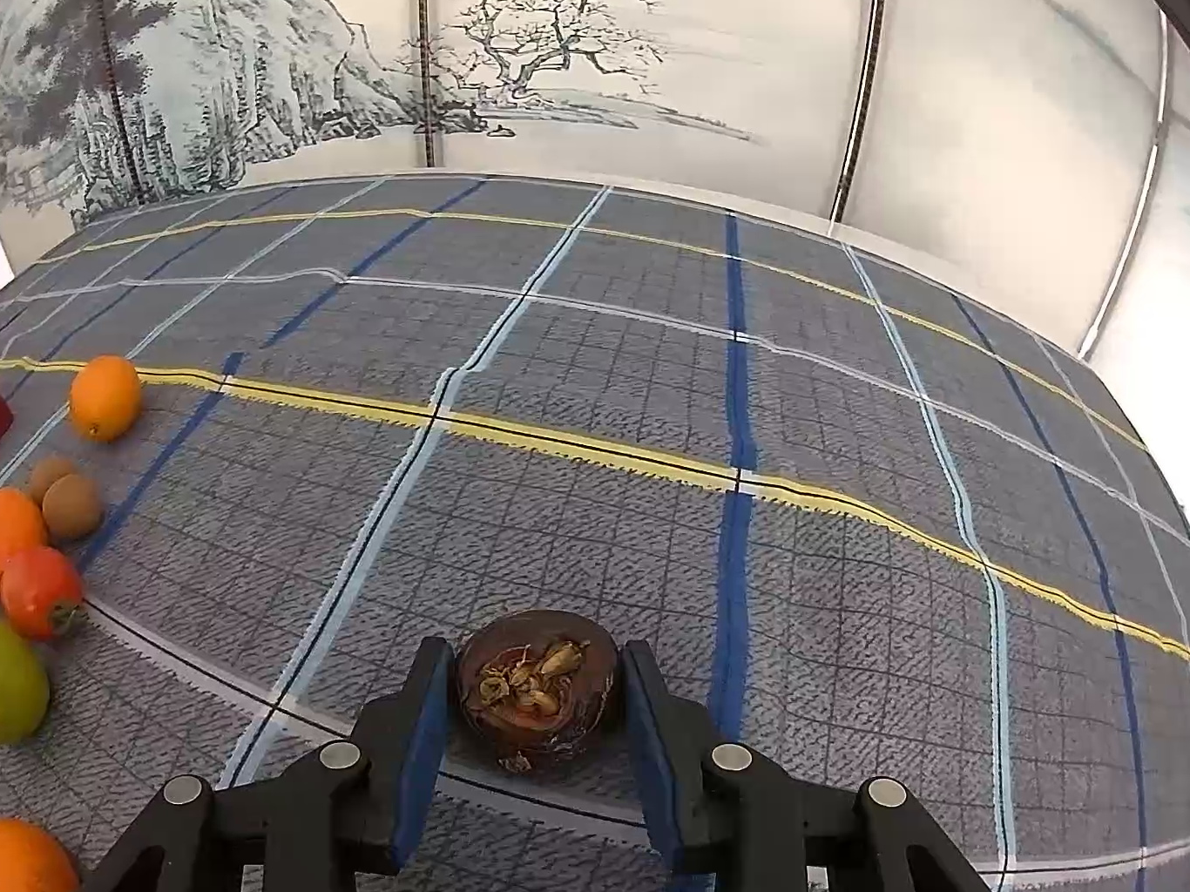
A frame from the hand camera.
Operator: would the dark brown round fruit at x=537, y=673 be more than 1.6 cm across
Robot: yes
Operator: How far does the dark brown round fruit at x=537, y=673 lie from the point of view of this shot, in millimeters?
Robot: That's 101 mm.
